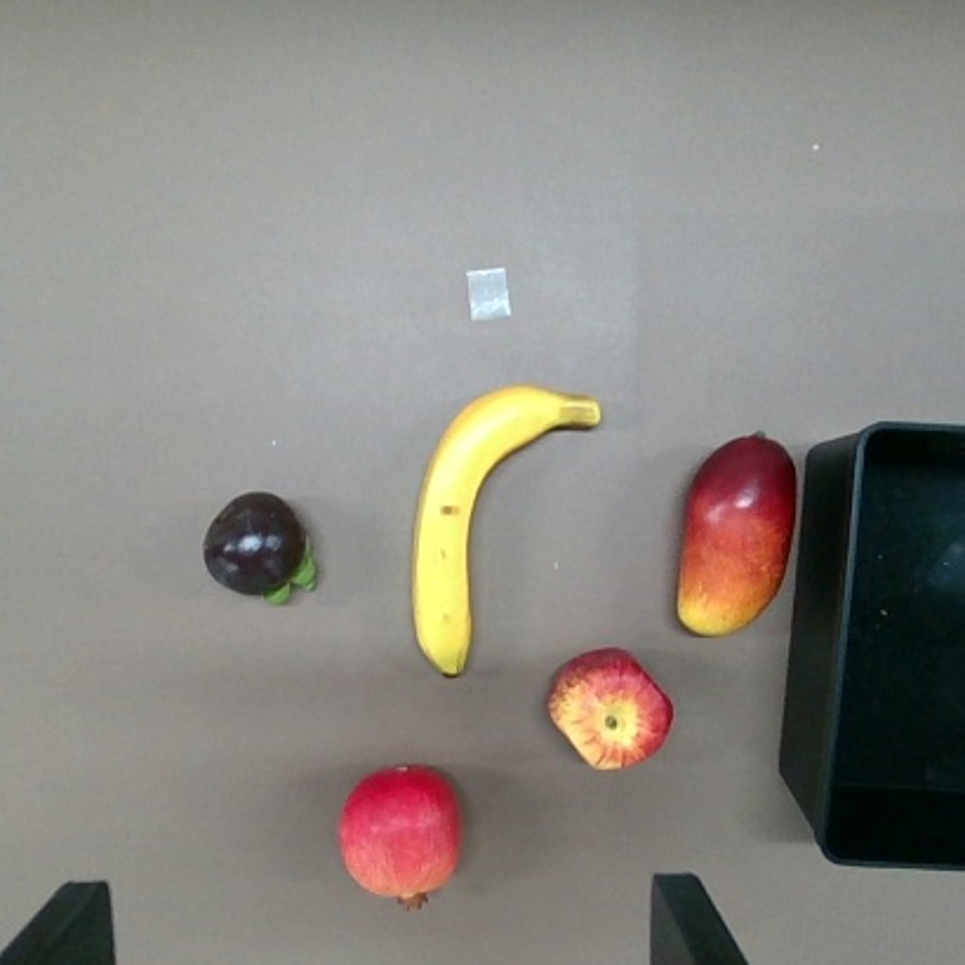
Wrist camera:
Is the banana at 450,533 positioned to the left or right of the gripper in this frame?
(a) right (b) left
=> (a) right
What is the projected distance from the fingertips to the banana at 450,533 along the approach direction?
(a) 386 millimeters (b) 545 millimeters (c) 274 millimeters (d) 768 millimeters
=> (a) 386 millimeters
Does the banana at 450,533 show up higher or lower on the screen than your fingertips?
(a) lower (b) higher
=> (b) higher
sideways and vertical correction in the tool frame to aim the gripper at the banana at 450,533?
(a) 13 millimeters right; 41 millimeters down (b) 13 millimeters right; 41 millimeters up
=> (b) 13 millimeters right; 41 millimeters up
